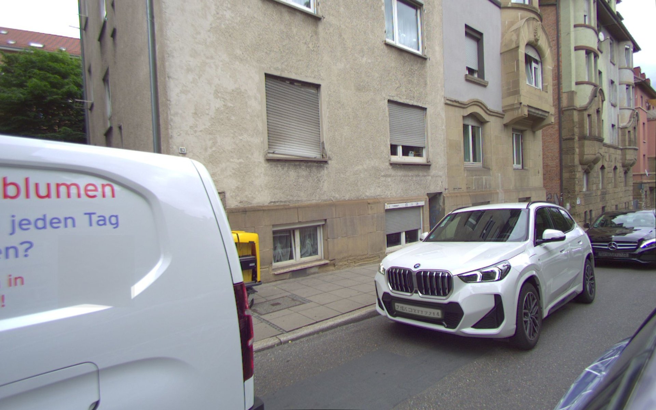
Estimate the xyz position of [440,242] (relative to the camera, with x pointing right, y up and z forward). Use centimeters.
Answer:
(161, -54, 467)

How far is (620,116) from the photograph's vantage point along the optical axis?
2724 centimetres

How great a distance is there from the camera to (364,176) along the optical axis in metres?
8.68

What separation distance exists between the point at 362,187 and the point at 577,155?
59.1 ft

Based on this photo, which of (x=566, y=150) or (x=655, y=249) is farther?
(x=566, y=150)

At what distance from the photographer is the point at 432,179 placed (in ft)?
34.8

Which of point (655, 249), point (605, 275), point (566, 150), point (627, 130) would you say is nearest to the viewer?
point (605, 275)

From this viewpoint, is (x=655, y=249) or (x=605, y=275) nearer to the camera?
(x=605, y=275)

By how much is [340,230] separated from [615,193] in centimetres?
2764

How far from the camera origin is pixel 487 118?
13.0m

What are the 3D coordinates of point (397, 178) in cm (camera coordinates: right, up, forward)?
(208, 61, 952)

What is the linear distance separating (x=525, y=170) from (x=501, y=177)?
244 cm

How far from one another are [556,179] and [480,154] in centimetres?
1078

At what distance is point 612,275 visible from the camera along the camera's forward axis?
724 cm

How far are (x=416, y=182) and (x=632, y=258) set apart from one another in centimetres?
540

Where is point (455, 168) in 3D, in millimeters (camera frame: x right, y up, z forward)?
(4450, 1069, 11455)

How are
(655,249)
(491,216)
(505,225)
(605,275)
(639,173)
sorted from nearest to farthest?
1. (491,216)
2. (505,225)
3. (605,275)
4. (655,249)
5. (639,173)

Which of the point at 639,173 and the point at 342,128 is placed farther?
the point at 639,173

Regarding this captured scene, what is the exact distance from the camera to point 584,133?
65.8 ft

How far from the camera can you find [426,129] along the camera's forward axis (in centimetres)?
1056

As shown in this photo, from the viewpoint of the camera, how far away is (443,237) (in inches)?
196

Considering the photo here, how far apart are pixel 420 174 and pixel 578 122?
1581cm

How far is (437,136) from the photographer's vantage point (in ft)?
35.4
